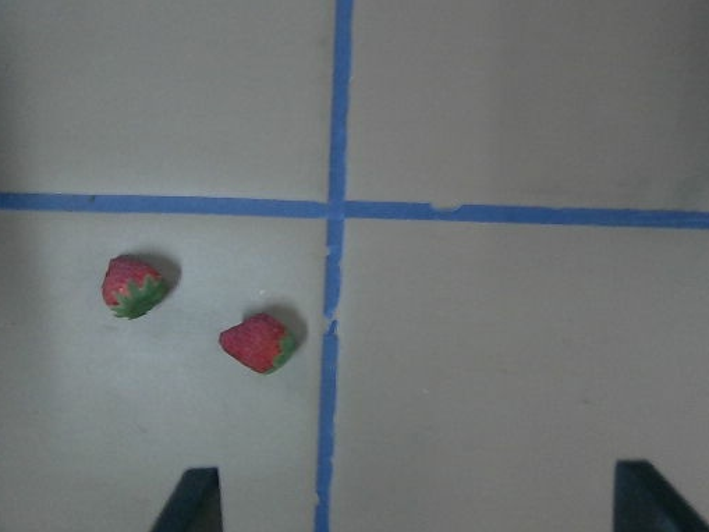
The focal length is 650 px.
Operator: Is the strawberry near x=134, y=286 still farther away than 13 cm along the line the tool tip is pointing? Return a boolean.
Robot: True
Operator: does the tool need to go right to center on the strawberry near x=134, y=286
Return a boolean.
Robot: False
